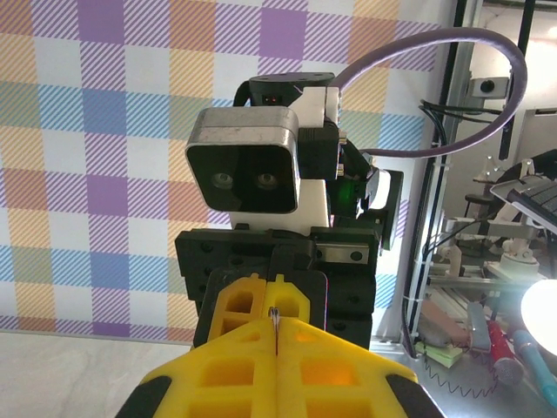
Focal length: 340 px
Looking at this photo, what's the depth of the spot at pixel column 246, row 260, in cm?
Depth: 16.7 centimeters.
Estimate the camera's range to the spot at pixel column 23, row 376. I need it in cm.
The camera is 60.5 centimeters from the spot at pixel column 23, row 376.
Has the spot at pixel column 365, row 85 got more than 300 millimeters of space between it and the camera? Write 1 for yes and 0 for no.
1
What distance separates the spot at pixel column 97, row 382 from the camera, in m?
Estimated at 0.606 meters.
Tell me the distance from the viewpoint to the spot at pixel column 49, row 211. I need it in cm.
Looks like 74.7 centimeters.
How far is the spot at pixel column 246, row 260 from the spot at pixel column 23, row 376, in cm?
About 67.4 centimeters, straight-line.
